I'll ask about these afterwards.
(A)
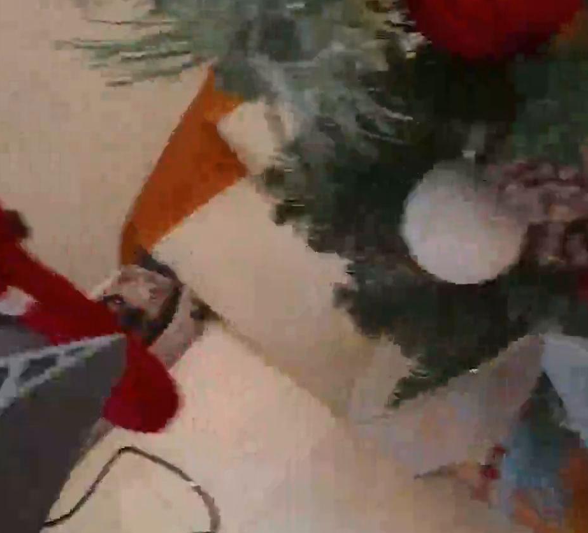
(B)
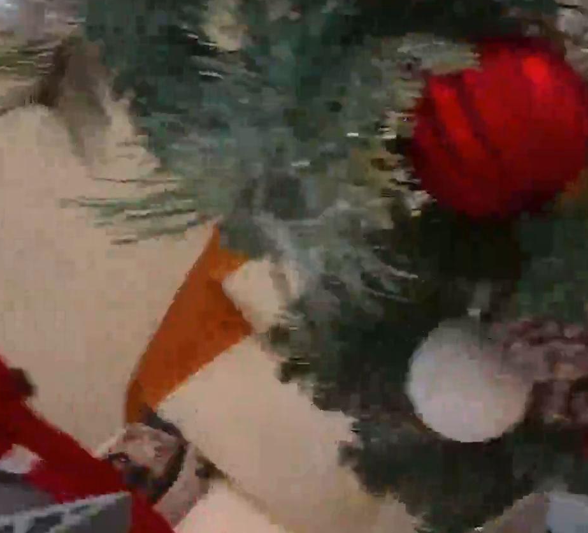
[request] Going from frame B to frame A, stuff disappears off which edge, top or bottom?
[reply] Top
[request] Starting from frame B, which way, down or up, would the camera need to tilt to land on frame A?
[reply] Down
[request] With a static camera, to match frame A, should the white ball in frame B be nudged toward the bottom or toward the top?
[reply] Toward the top
